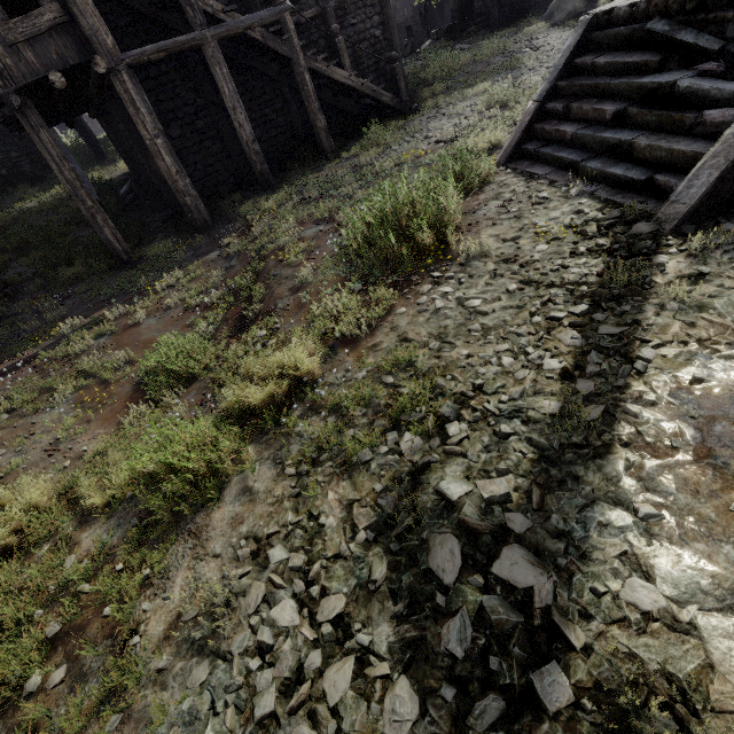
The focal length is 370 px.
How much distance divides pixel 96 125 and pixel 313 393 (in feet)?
146

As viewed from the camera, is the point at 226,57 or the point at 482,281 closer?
the point at 482,281

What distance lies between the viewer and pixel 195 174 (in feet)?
39.6

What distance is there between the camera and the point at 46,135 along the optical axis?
8508 millimetres

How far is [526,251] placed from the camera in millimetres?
4281

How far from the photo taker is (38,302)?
9508 millimetres

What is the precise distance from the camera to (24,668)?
2424mm

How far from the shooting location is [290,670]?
1953mm

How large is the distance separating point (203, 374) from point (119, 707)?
4.03 m

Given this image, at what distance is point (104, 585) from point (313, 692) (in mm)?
1939

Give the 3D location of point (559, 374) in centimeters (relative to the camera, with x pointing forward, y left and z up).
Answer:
(285, -149, -6)

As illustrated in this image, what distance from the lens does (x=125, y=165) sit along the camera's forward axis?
17250 millimetres

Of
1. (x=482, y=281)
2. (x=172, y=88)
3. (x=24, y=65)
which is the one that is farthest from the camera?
(x=172, y=88)

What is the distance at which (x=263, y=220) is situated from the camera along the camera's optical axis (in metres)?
9.35

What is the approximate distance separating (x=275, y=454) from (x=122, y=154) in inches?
774

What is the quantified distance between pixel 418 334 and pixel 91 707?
352cm

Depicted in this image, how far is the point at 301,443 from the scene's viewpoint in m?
3.18

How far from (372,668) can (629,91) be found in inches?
266

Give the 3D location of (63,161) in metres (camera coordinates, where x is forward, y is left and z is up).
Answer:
(8.82, 7.29, 4.95)

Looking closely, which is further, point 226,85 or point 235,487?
point 226,85

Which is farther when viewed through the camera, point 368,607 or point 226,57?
point 226,57

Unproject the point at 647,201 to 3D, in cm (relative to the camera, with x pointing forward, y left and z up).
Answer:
(406, -310, 183)

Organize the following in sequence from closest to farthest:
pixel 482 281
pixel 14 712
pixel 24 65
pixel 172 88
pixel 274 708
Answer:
pixel 274 708
pixel 14 712
pixel 482 281
pixel 24 65
pixel 172 88
